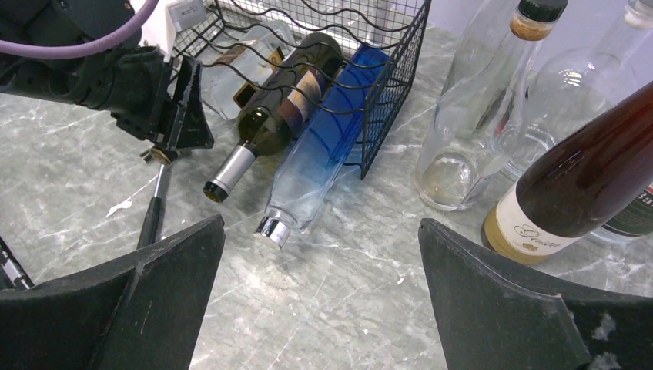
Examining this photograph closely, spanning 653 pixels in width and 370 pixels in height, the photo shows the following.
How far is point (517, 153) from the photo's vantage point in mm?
463

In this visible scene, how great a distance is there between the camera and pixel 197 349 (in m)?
0.35

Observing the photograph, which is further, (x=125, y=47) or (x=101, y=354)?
(x=125, y=47)

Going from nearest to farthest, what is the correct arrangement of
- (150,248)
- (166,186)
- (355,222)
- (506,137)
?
(150,248), (506,137), (355,222), (166,186)

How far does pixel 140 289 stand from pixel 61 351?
2.4 cm

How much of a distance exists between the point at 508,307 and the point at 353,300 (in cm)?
31.8

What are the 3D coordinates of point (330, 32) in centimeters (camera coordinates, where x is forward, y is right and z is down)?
(56.9, -0.3, -25.7)

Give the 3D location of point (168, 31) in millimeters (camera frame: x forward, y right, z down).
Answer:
(321, -159, -147)

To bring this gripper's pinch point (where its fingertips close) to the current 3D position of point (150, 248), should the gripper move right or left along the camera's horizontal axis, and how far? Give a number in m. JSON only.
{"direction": "left", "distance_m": 0.051}

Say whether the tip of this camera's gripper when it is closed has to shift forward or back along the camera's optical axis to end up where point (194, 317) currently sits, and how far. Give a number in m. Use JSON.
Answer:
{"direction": "back", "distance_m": 0.030}

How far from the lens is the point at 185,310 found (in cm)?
11.2

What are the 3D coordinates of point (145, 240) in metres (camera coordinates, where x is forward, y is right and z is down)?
(0.402, -0.226, 0.069)

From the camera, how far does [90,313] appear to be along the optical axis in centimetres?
6.9

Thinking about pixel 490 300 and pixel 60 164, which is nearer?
pixel 490 300

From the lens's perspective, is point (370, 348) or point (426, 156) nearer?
point (370, 348)

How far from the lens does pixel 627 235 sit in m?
0.36

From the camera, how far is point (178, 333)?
4.21 inches

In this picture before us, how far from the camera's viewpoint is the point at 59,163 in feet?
1.55

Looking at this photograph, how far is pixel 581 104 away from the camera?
34.1cm

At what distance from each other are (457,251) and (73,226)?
1.614 feet

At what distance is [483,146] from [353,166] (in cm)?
18.1

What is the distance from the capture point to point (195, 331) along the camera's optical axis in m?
0.12

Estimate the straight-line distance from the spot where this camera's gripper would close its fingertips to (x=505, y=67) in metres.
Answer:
0.21

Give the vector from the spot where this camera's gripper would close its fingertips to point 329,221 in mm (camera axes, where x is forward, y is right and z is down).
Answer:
(271, 2, 29)

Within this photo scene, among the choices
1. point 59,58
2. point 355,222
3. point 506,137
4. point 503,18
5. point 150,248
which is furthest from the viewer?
point 355,222

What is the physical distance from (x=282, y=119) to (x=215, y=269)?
0.978 ft

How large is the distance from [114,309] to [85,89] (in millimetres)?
275
